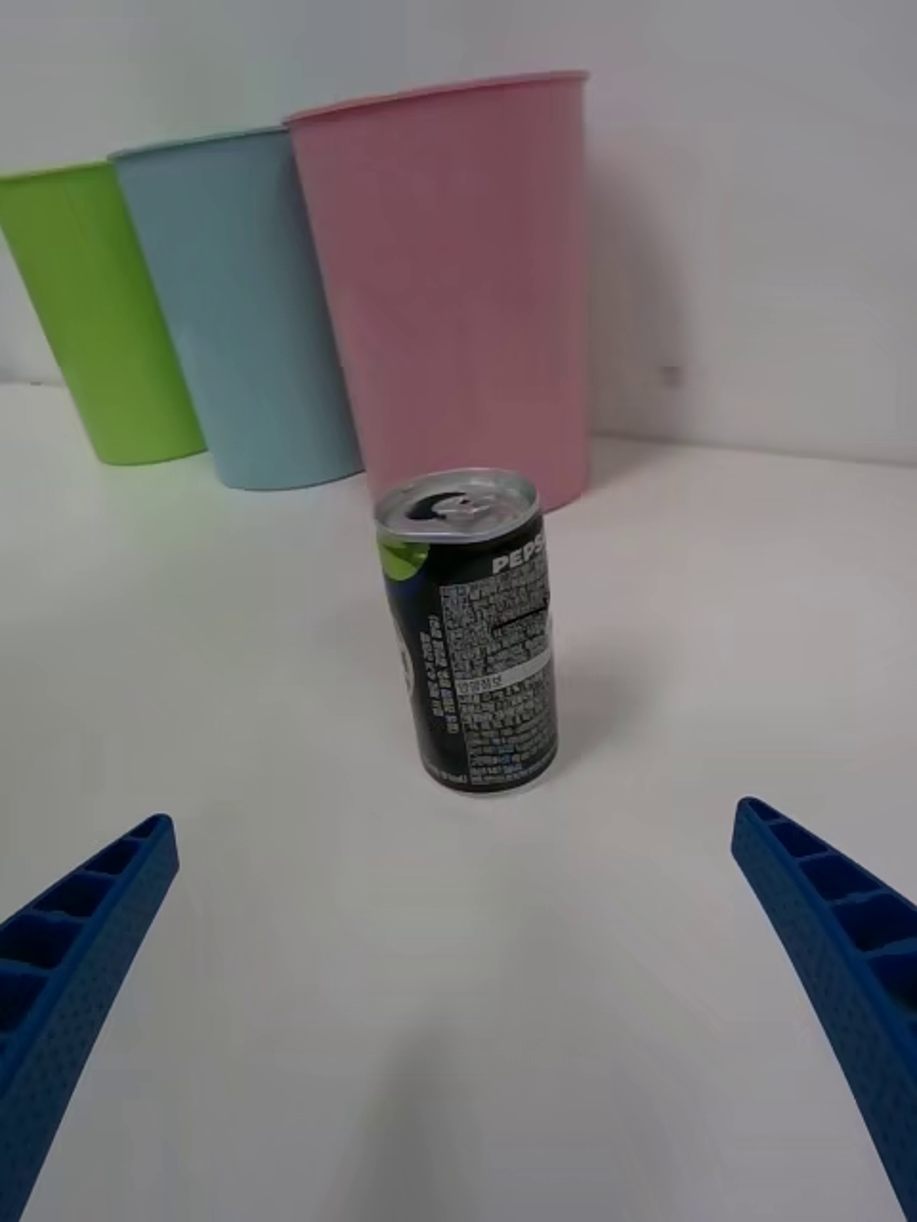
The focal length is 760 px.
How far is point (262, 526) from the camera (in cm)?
49.6
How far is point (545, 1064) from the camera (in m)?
0.19
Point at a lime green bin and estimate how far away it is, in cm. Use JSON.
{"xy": [77, 252], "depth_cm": 54.8}
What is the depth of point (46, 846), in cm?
27.2
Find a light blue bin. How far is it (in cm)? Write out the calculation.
Pixel: (230, 252)
Endpoints: (199, 141), (279, 487)
Size in the image = sqrt((279 - 199)^2 + (487 - 141)^2) = 355 px
Actual size ≈ 21.5 cm
Distance = focal length * actual size / size in the image = 760 * 21.5 / 355 = 46.0 cm
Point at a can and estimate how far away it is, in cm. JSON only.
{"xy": [467, 579], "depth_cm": 22.0}
